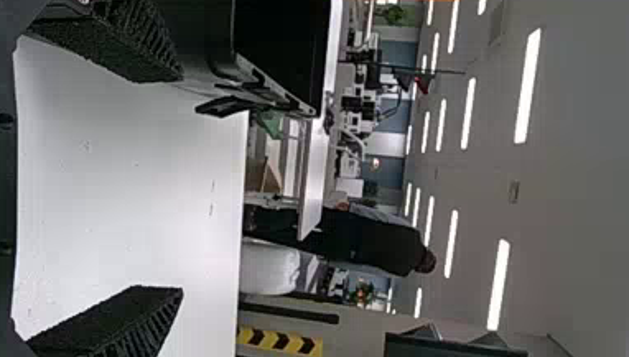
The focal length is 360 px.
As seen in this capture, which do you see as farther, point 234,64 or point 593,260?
point 593,260

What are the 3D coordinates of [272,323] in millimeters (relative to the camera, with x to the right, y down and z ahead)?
(-325, 1126, 2745)

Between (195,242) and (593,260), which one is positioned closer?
(195,242)

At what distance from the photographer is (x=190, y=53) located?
0.715 feet

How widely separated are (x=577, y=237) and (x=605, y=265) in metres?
0.40

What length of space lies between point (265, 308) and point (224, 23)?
261.9cm

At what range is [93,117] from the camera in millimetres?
294

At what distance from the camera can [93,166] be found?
11.83 inches

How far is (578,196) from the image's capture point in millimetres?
2874

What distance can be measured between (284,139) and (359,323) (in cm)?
167.3

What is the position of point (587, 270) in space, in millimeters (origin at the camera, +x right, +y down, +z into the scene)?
(2052, 696, 2641)

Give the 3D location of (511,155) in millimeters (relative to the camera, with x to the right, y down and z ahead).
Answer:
(2413, -282, 4351)

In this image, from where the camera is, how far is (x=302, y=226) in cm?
144.2

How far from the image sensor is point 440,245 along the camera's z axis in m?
7.23

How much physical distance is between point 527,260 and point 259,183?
110.76 inches

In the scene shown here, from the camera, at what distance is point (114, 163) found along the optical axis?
32.7 cm

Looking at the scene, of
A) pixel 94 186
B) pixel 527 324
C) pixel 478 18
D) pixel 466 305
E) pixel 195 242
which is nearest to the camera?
pixel 94 186

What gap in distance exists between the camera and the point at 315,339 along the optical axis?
261.5cm

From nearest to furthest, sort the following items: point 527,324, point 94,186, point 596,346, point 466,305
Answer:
point 94,186 → point 596,346 → point 527,324 → point 466,305

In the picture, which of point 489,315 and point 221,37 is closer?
point 221,37

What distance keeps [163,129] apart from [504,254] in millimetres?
4481

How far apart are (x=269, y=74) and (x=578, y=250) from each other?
10.481ft

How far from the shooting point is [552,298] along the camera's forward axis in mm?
3042
